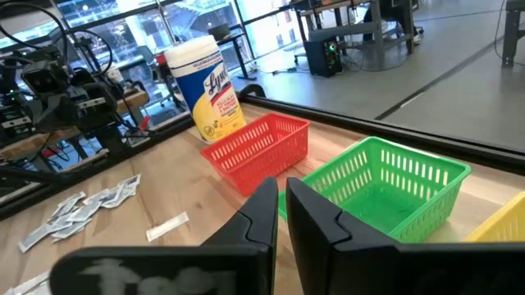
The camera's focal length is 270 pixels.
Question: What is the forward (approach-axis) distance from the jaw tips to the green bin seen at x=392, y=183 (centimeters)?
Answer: 17.5 centimeters.

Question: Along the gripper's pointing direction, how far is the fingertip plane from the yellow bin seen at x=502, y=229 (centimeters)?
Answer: 5.9 centimeters.

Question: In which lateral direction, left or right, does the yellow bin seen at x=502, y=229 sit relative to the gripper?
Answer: Right.

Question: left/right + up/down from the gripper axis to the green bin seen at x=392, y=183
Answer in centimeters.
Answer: 13.9 centimeters right / 9.0 centimeters down.

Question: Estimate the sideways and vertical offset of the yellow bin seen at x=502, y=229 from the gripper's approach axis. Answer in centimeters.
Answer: 15.9 centimeters right / 6.4 centimeters down.

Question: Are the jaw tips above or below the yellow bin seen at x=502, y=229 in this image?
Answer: Above.

